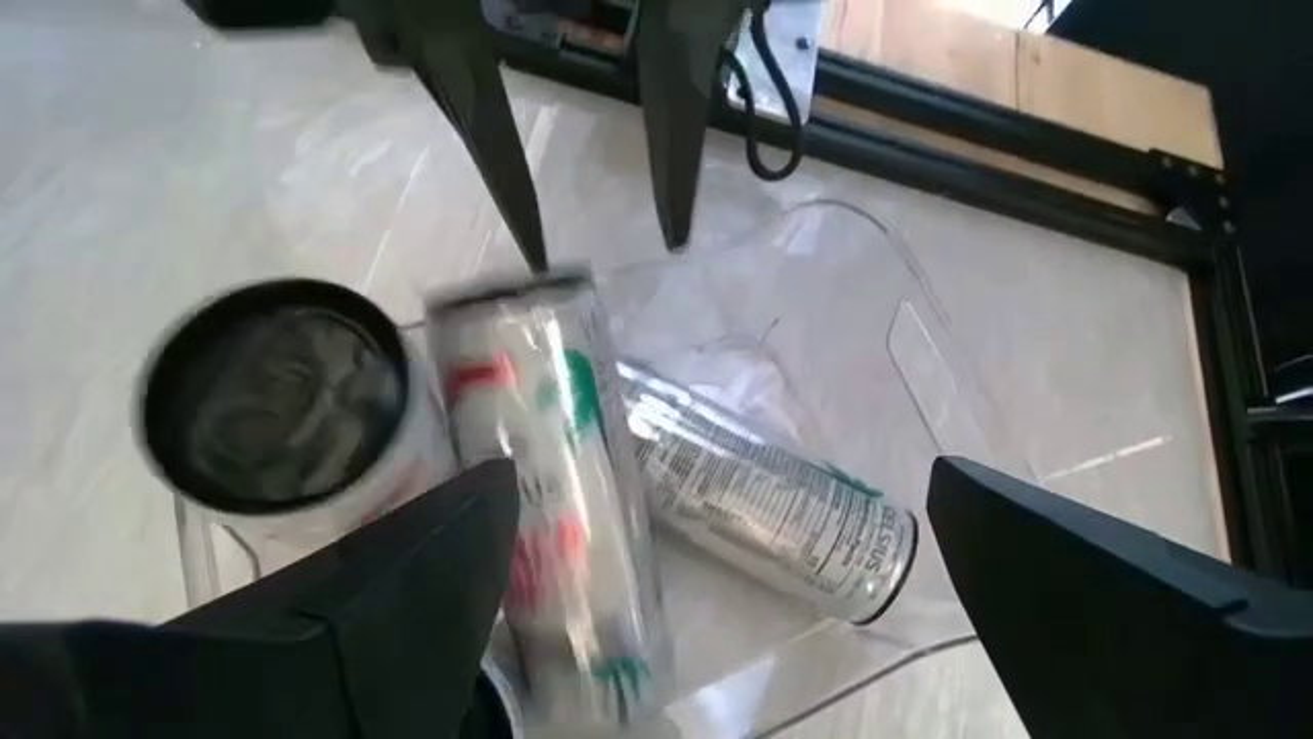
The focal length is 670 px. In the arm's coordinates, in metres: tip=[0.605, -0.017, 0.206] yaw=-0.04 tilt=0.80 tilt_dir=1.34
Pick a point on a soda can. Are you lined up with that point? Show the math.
Soda can: at (522, 352)
Spot straight below the gripper: (625, 578)
Gap right in the picture ≈ -0.039 m
Gap up in the picture ≈ 0.063 m
Picture right, in the arm's axes = (cos(yaw), sin(yaw)) = (cos(-0.04), sin(-0.04)) = (0.999, -0.040)
Picture up, in the arm's axes = (-sin(yaw), cos(yaw)) = (0.040, 0.999)
Move = gap right × picture right + gap up × picture up = -0.039 × (0.999, -0.040) + 0.063 × (0.040, 0.999) = (-0.036, 0.064) m
Goal = tip + move = (0.605, -0.017) + (-0.036, 0.064) = (0.569, 0.047) m
Distance to move = √((-0.036)² + 0.064²) = 0.073 m
Lined up (within 0.02 m)? 0.073 ≥ 0.02, so no
